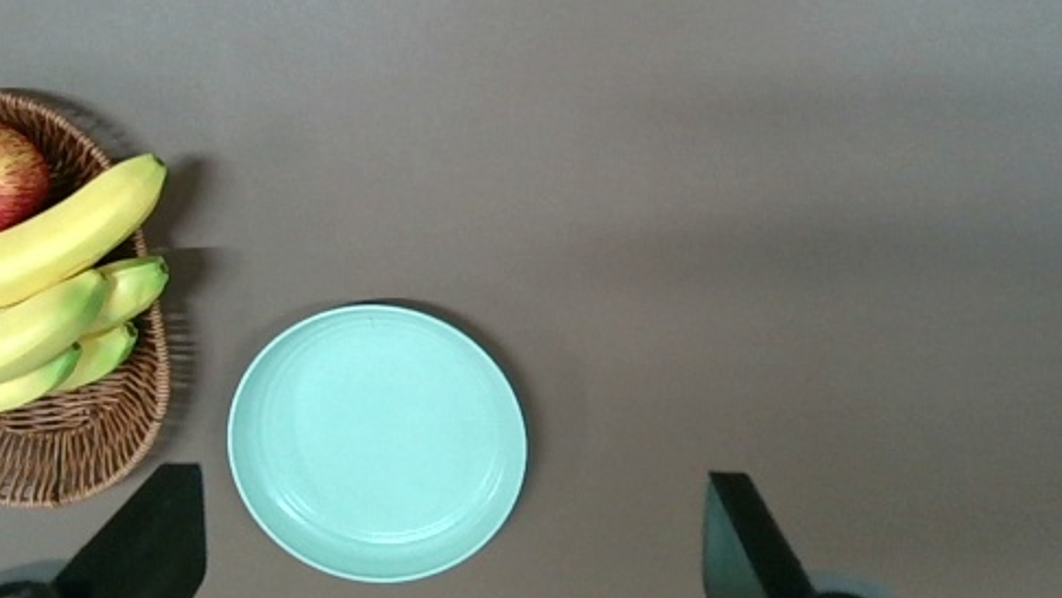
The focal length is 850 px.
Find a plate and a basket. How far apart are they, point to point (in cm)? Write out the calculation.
Plate: pixel (375, 430), depth ≈ 58.2 cm
Basket: pixel (49, 452), depth ≈ 57.8 cm
Gap in the image plane ≈ 22.4 cm
Depth gap = 58.2 - 57.8 = 0.4 cm
Straight-line distance = sqrt(gap in the image plane^2 + depth gap^2) = sqrt(22.4^2 + 0.4^2) = 22.4 cm
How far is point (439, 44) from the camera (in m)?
0.537
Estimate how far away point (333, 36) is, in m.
0.537
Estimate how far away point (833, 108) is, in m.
0.540
